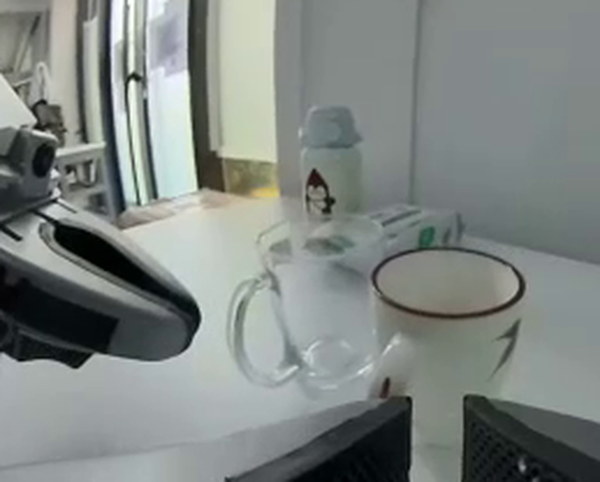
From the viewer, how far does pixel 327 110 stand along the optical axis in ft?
1.481

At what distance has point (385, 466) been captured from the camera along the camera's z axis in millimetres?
88

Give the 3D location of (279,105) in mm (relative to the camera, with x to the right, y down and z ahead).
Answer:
(-60, -318, 830)

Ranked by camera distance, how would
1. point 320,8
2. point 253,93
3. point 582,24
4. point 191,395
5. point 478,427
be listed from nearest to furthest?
point 478,427 → point 191,395 → point 582,24 → point 320,8 → point 253,93

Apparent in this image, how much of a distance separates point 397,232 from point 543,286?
0.566 feet

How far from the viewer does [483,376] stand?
140mm

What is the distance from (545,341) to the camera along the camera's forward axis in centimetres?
23.1

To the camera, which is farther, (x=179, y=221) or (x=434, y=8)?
(x=179, y=221)

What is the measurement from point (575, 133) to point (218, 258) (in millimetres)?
551

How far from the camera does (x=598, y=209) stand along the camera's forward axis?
393mm

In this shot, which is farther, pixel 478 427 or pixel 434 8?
pixel 434 8

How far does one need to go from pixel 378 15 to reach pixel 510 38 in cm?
26.8

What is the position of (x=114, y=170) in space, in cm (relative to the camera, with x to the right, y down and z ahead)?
(-144.3, -51.7, 274.4)

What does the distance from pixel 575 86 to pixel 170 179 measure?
217.9 cm

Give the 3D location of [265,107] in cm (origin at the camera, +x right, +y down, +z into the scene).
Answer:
(-15.6, -52.6, 140.4)

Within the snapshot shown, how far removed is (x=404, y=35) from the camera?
568mm

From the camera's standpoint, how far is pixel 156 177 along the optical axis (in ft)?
7.768

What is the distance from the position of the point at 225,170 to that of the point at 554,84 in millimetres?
1553

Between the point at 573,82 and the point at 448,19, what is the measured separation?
244mm

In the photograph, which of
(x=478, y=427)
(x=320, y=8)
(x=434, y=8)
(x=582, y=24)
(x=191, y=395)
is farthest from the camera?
(x=320, y=8)

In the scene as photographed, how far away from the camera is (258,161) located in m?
1.530

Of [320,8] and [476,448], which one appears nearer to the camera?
[476,448]

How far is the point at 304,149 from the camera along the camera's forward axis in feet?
1.577
